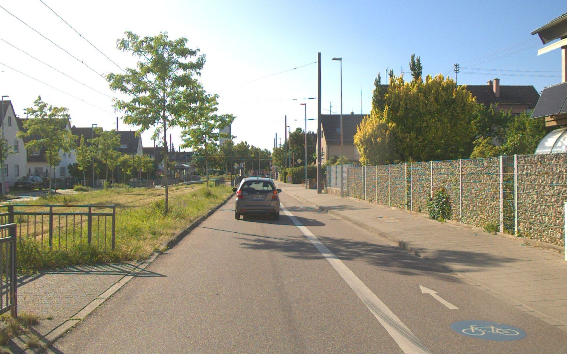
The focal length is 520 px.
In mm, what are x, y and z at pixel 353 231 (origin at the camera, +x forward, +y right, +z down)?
(15690, 2100, 1566)

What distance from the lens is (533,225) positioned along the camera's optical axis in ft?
37.7

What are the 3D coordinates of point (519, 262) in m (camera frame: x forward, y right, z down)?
(9.51, 4.28, 1.48)

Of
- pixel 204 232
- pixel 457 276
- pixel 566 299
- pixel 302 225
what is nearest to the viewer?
pixel 566 299

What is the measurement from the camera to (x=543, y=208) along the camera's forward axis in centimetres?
1113

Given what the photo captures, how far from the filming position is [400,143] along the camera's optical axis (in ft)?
101

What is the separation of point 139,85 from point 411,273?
11.1m

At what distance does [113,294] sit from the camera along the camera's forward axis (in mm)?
7048

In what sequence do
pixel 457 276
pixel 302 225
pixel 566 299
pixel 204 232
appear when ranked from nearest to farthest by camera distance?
1. pixel 566 299
2. pixel 457 276
3. pixel 204 232
4. pixel 302 225

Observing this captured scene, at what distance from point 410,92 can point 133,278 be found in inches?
1004

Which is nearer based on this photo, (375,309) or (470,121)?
(375,309)

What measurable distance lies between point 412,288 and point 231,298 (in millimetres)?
2690

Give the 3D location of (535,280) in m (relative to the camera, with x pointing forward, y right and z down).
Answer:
(8.11, 3.88, 1.52)

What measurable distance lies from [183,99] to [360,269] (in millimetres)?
11095

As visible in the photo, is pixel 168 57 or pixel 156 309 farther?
pixel 168 57

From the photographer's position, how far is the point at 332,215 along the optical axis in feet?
72.2

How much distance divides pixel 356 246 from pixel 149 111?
8.71 m

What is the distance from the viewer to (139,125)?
52.5 ft

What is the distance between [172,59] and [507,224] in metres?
11.4

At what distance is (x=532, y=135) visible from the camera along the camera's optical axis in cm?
3120

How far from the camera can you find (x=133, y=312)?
6.25 meters

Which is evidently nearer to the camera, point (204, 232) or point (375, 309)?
point (375, 309)

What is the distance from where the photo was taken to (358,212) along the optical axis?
21694mm
